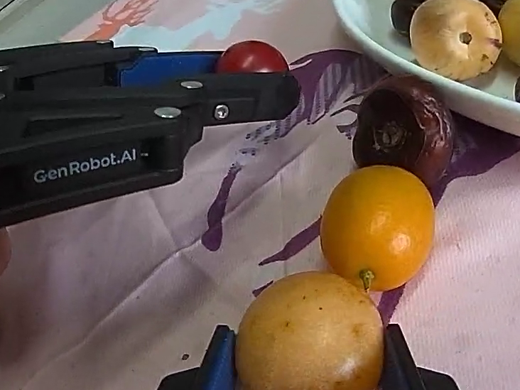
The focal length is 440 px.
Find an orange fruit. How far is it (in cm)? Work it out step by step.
Pixel: (376, 226)
Edges: (326, 201), (429, 252)
Apparent span = √((429 − 326)² + (252 − 201)²) = 115 px
Actual span ≈ 3.5 cm
Depth = focal length × actual span ÷ apparent span = 440 × 3.5 ÷ 115 = 13.4 cm
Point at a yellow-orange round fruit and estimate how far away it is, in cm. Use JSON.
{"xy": [311, 347], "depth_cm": 10.3}
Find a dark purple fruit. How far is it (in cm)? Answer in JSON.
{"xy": [403, 131], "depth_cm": 14.7}
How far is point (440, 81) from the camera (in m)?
0.14
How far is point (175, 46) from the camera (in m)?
0.29
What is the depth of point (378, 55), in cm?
16.5
